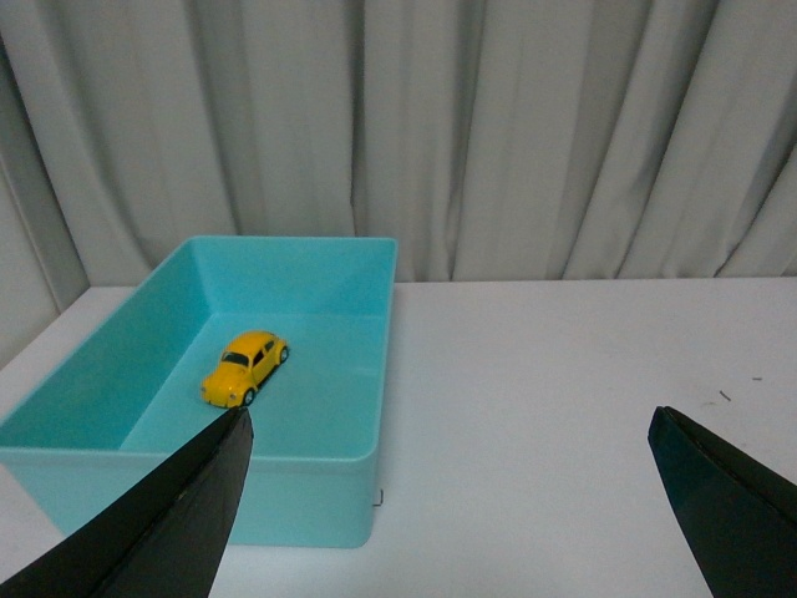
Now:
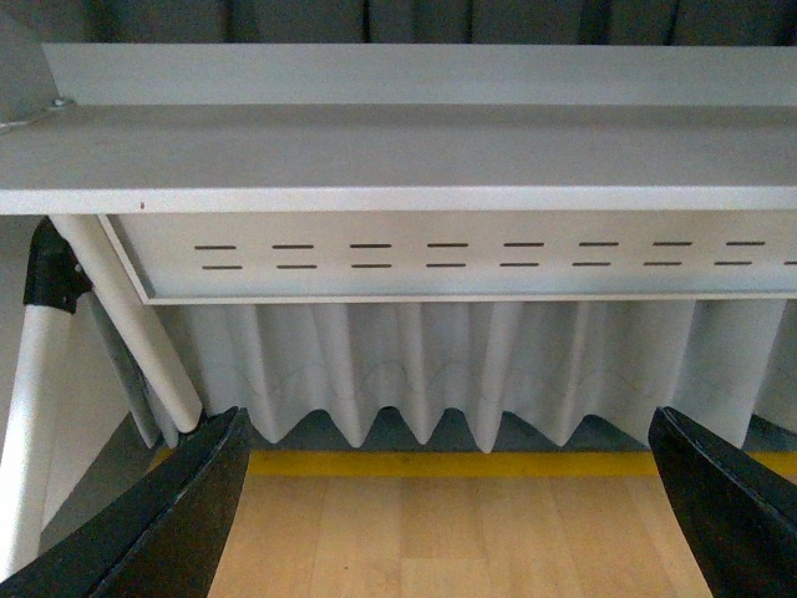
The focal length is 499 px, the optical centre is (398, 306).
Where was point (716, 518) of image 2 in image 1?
on the gripper
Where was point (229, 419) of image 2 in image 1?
on the gripper
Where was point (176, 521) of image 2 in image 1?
on the gripper
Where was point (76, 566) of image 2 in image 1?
on the gripper
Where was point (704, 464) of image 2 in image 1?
on the gripper
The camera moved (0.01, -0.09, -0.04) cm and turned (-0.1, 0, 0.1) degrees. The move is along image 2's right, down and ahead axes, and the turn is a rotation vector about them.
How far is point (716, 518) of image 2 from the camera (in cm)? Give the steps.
In image 1: it moves with the camera, so can't triangulate
Depth ≈ 8.1 cm
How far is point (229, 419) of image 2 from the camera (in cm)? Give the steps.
In image 1: it moves with the camera, so can't triangulate
Depth ≈ 9.3 cm
